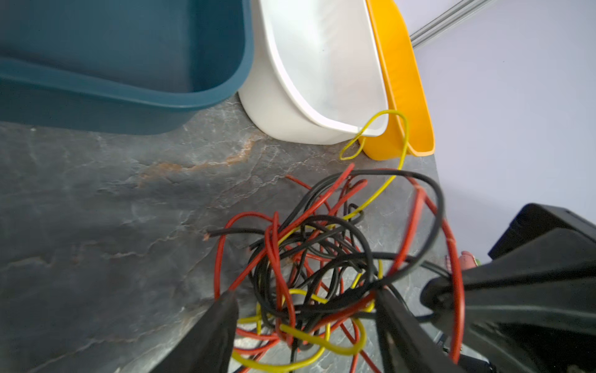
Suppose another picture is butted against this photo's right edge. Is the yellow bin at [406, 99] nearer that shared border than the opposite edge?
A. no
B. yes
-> B
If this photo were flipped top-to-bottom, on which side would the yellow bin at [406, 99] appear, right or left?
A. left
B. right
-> B
